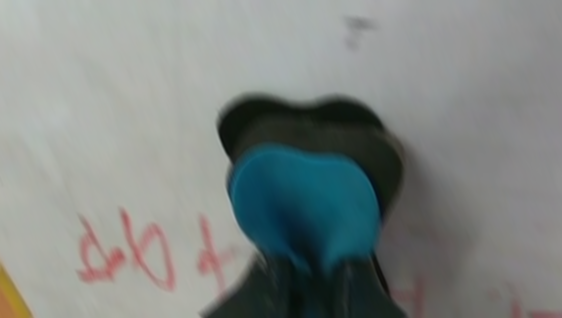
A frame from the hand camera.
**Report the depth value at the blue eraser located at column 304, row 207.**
about 4.8 inches

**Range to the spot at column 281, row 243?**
about 5.0 inches

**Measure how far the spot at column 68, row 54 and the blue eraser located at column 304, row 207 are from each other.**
about 2.9 inches

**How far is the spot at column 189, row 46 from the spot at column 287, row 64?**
about 0.9 inches

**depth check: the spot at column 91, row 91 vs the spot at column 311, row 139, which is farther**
the spot at column 91, row 91

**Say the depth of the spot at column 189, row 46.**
about 5.7 inches

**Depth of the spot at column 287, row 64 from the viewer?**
about 5.5 inches

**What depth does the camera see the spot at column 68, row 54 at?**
about 6.1 inches

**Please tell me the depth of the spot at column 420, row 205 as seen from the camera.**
about 5.8 inches

